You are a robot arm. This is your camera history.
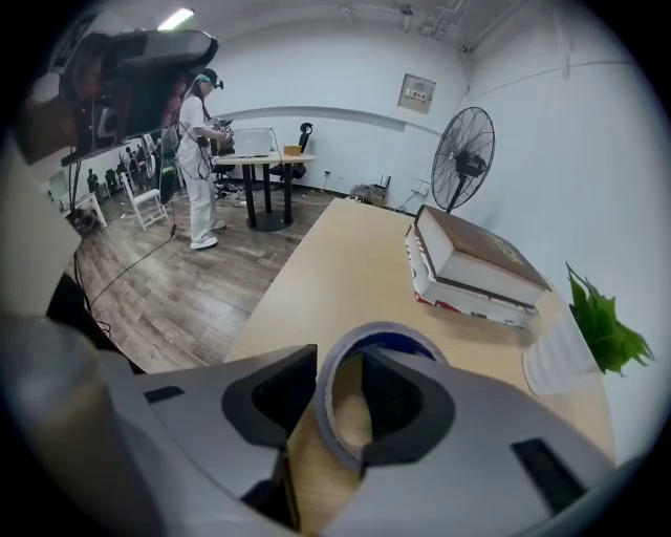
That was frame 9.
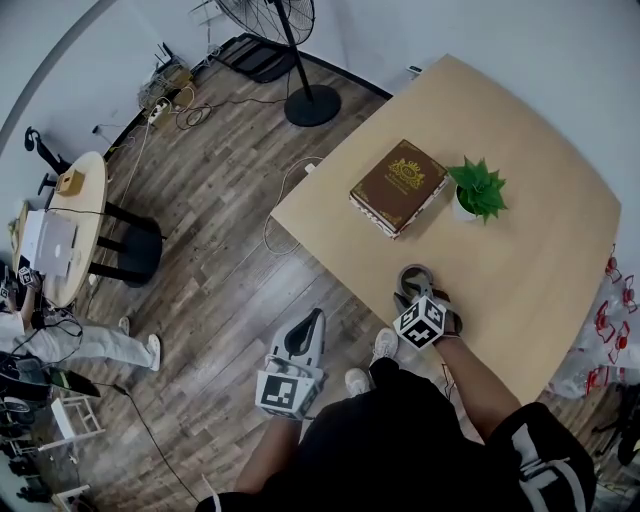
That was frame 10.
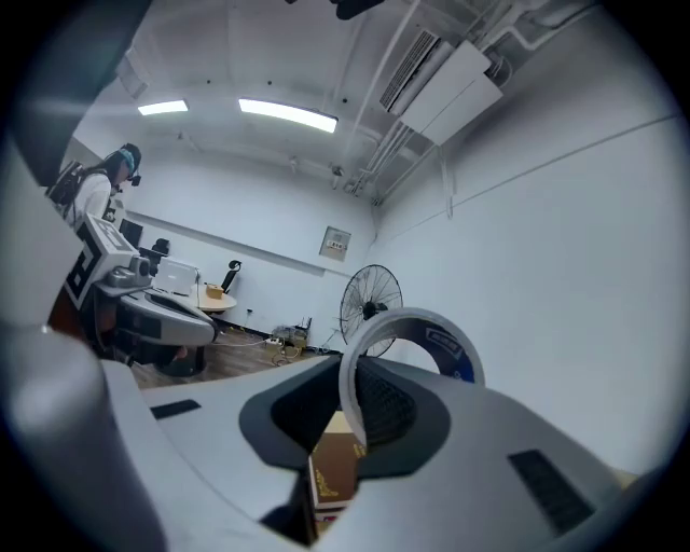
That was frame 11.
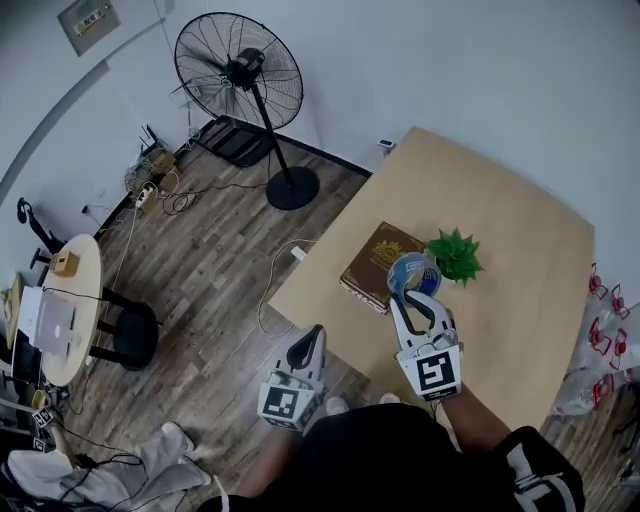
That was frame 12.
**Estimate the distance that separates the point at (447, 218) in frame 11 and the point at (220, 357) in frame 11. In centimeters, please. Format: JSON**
{"result_cm": 282.4}

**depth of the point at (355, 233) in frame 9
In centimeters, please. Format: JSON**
{"result_cm": 29.7}

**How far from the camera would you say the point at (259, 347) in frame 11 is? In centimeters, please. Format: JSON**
{"result_cm": 211.2}

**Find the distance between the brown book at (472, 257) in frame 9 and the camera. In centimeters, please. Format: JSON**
{"result_cm": 14.1}

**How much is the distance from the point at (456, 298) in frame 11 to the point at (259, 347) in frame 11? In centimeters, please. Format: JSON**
{"result_cm": 250.7}

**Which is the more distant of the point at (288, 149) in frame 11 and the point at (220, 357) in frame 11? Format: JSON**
{"result": "point at (288, 149) in frame 11"}

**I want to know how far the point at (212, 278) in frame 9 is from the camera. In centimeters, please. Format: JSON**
{"result_cm": 102.6}

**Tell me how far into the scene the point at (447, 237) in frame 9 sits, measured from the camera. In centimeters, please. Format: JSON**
{"result_cm": 16.1}

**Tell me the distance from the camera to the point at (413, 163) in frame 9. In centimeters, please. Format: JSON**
{"result_cm": 204.5}

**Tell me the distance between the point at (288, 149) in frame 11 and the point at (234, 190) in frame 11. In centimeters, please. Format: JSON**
{"result_cm": 120.7}

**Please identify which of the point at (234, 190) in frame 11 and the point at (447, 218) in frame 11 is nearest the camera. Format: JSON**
{"result": "point at (447, 218) in frame 11"}

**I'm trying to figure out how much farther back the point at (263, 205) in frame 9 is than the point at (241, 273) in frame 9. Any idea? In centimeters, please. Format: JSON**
{"result_cm": 95.5}

